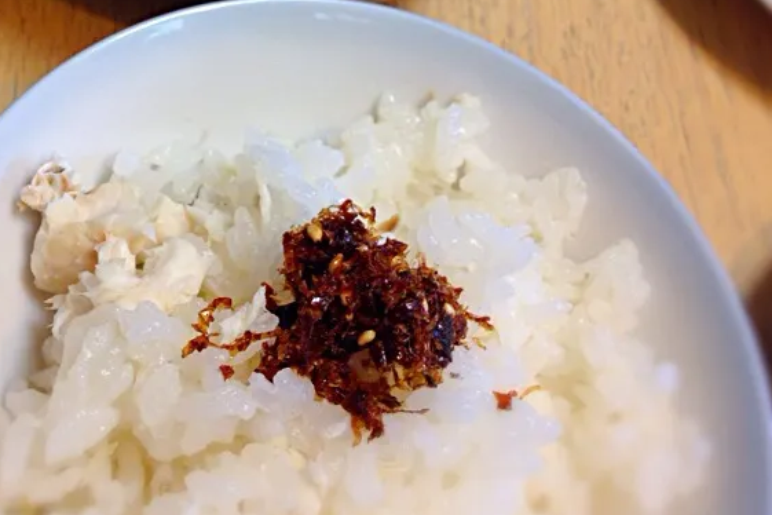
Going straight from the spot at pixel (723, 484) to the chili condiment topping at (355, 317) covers 62mm.
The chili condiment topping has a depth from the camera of 236mm.
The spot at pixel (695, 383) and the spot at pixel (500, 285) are 35mm apart.
